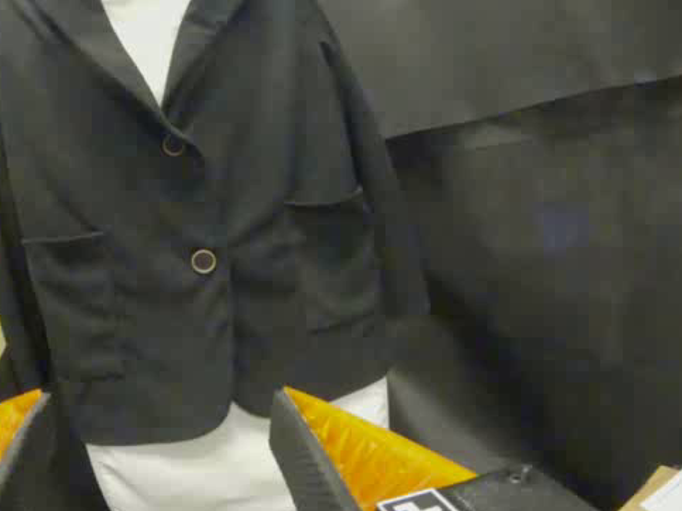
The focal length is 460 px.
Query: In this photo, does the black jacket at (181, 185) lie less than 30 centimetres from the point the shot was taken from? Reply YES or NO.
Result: NO
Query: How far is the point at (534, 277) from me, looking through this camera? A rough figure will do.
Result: ~62 centimetres
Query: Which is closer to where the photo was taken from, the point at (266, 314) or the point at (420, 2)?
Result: the point at (266, 314)
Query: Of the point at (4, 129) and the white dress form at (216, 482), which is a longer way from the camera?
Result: the white dress form at (216, 482)
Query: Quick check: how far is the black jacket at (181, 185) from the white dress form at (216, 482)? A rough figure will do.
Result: ~37 centimetres
